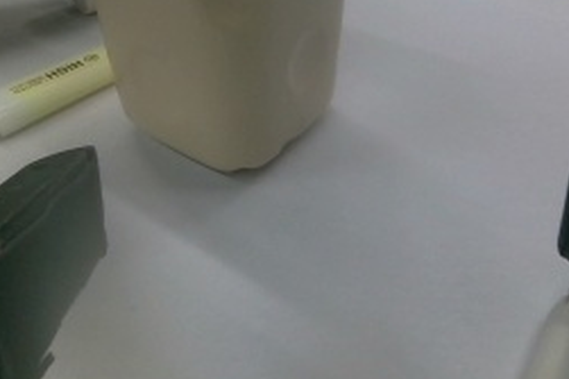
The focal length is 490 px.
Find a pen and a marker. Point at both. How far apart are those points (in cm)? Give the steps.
Pen: pixel (542, 364), depth ≈ 14.7 cm
Marker: pixel (35, 96), depth ≈ 23.0 cm
Difference across the image ≈ 21.3 cm
Depth difference = 23.0 - 14.7 = 8.3 cm
Distance = √(difference across the image² + depth difference²) = √(21.3² + 8.3²) = 22.9 cm
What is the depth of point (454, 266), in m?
0.175
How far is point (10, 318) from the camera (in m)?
0.062
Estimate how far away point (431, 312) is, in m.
0.161
